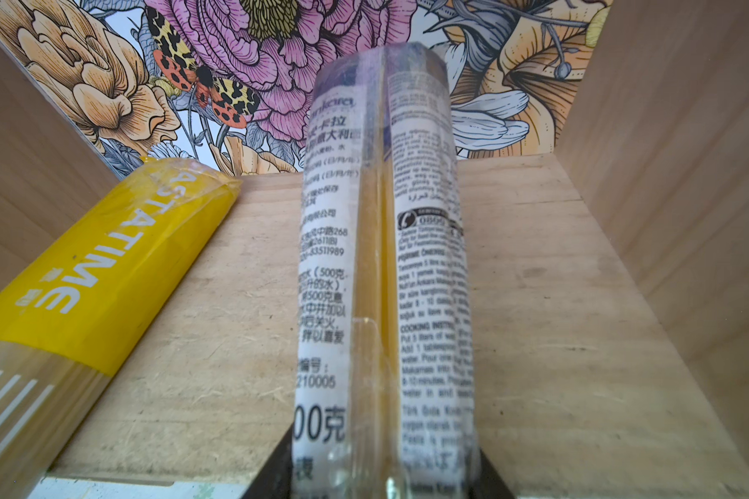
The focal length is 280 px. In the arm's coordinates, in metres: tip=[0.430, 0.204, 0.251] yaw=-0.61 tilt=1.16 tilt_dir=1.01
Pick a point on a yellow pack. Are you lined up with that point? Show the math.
Yellow pack: at (79, 306)
Going straight down, the gripper lands at: (380, 439)
Gap right in the picture ≈ -0.142 m
Gap up in the picture ≈ 0.051 m
Picture right, in the arm's axes = (cos(yaw), sin(yaw)) = (cos(-0.61), sin(-0.61)) = (0.820, -0.573)
Picture up, in the arm's axes = (-sin(yaw), cos(yaw)) = (0.573, 0.820)
Move = gap right * picture right + gap up * picture up = -0.142 * (0.820, -0.573) + 0.051 * (0.573, 0.820) = (-0.087, 0.123) m
New position = tip + move = (0.430, 0.204) + (-0.087, 0.123) = (0.343, 0.327) m
Length of the move = sqrt((-0.087)^2 + 0.123^2) = 0.151 m
Lined up (within 0.02 m)? 0.151 >= 0.02, so no
